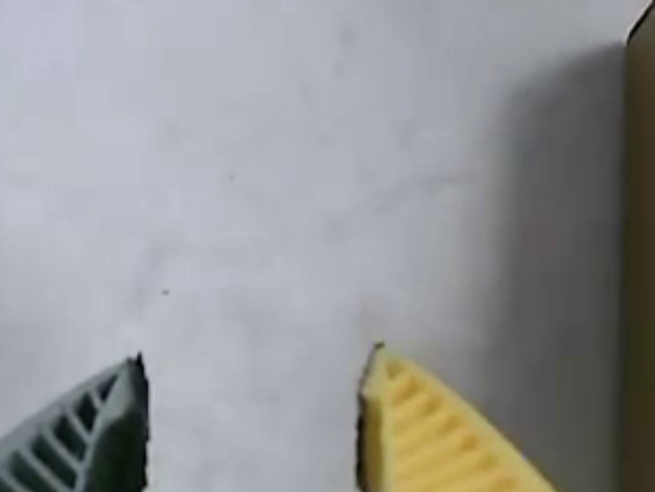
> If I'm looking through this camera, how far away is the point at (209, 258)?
around 8.8 inches
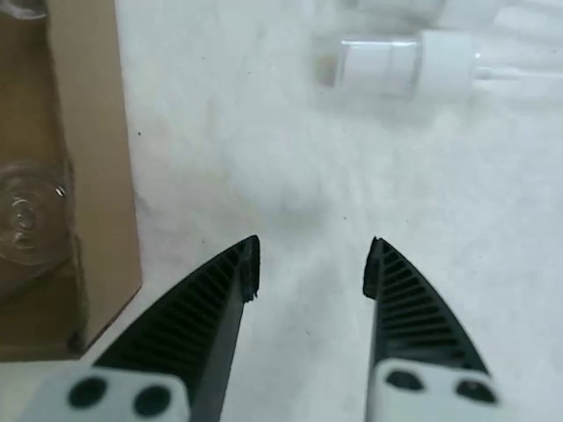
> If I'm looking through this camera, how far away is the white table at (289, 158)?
around 5.6 inches
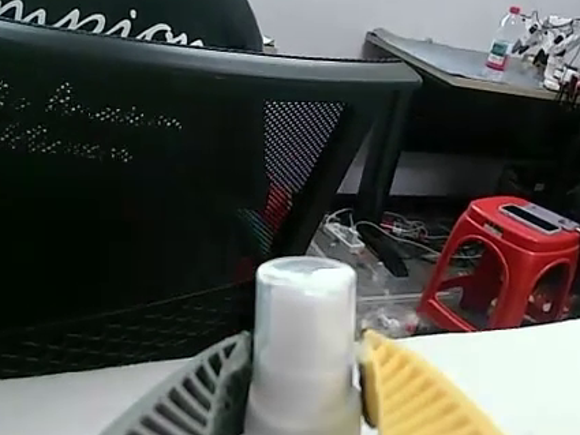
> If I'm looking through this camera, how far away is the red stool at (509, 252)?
around 60.0 inches
